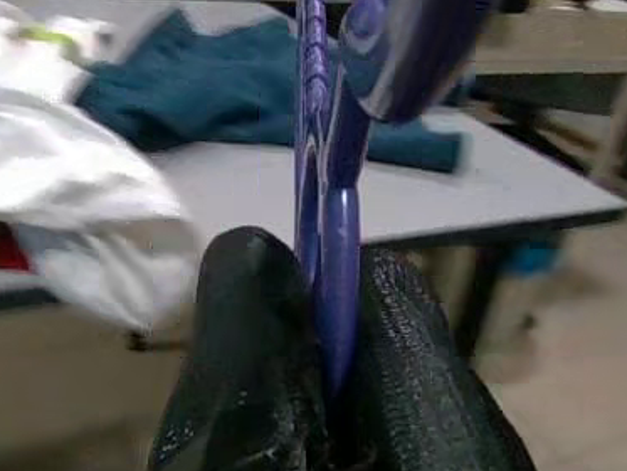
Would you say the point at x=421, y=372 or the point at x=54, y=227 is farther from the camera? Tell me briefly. The point at x=54, y=227, by depth.
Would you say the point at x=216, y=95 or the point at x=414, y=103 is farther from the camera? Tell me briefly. The point at x=216, y=95, by depth.
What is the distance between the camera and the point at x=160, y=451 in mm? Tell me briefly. Estimated at 62 mm.
